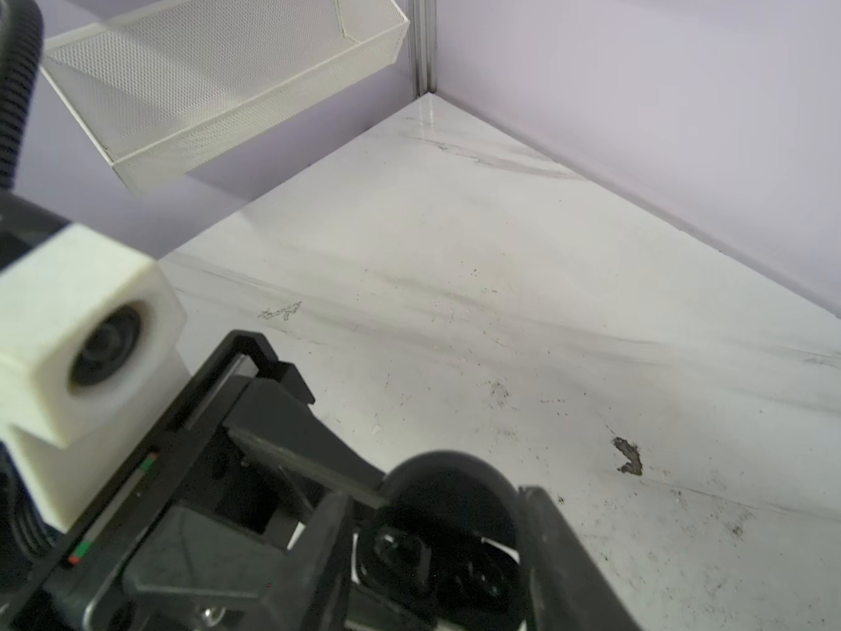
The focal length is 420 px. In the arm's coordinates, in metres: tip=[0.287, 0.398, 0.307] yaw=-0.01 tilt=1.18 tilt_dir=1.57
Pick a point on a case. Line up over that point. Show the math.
Case: pixel (448, 562)
Spot straight below the gripper: (435, 532)
Gap right in the picture ≈ 0.003 m
Gap up in the picture ≈ -0.005 m
Picture right, in the arm's axes = (cos(yaw), sin(yaw)) = (cos(-0.01), sin(-0.01)) = (1.000, -0.010)
Picture up, in the arm's axes = (-sin(yaw), cos(yaw)) = (0.010, 1.000)
Move = gap right * picture right + gap up * picture up = 0.003 * (1.000, -0.010) + (-0.005) * (0.010, 1.000) = (0.003, -0.005) m
New position = tip + move = (0.287, 0.398) + (0.003, -0.005) = (0.290, 0.393) m
Distance to move = sqrt(0.003^2 + (-0.005)^2) = 0.006 m
Already lined up (within 0.02 m)? 0.006 < 0.02, so yes
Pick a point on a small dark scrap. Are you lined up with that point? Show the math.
Small dark scrap: pixel (629, 453)
Spot straight below the gripper: (435, 532)
Gap right in the picture ≈ 0.164 m
Gap up in the picture ≈ 0.110 m
Picture right, in the arm's axes = (cos(yaw), sin(yaw)) = (cos(-0.01), sin(-0.01)) = (1.000, -0.010)
Picture up, in the arm's axes = (-sin(yaw), cos(yaw)) = (0.010, 1.000)
Move = gap right * picture right + gap up * picture up = 0.164 * (1.000, -0.010) + 0.110 * (0.010, 1.000) = (0.165, 0.108) m
New position = tip + move = (0.287, 0.398) + (0.165, 0.108) = (0.452, 0.506) m
Distance to move = sqrt(0.165^2 + 0.108^2) = 0.197 m
Lined up (within 0.02 m)? 0.197 >= 0.02, so no
